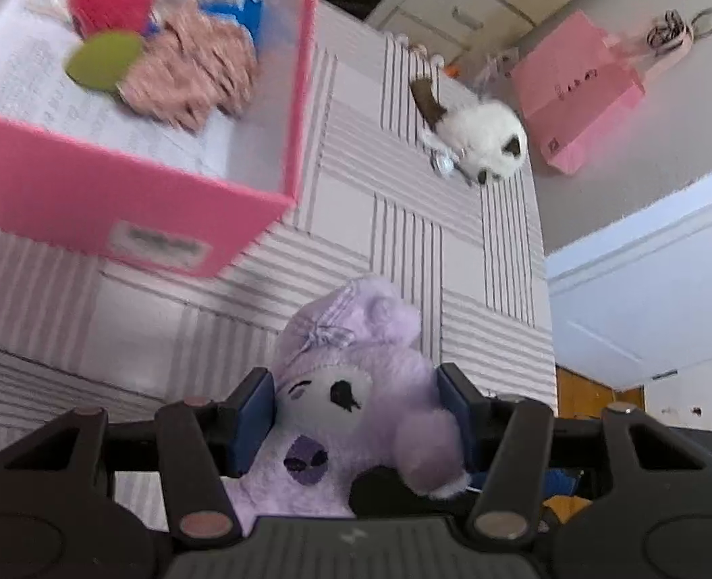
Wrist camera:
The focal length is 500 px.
Operator: Tell me how far into the scene pixel column 205, row 447 sits, measured from the camera. Give it in millimetres. Format: JSON
Robot: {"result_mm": 86}
Operator: How far do you reckon pixel column 574, row 163 is from pixel column 26, row 473? Give it in millimetres. Format: JSON
Robot: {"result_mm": 1088}
Operator: For pixel column 369, row 443 and pixel column 24, row 98, which is farther from the camera? Format: JSON
Robot: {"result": "pixel column 24, row 98"}
Operator: Is pixel column 574, row 163 less than 400 millimetres out from the lens? Format: JSON
Robot: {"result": false}
Operator: How far from pixel column 205, row 447 is pixel column 369, row 443? Give it in millimetres. Format: JSON
Robot: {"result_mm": 65}
Operator: Need depth of pixel column 26, row 473 from the camera. Give it in millimetres. Format: JSON
Robot: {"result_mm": 62}
Operator: What's the distance from my viewpoint to pixel column 144, row 438? Give it in millimetres. Format: JSON
Robot: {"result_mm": 90}
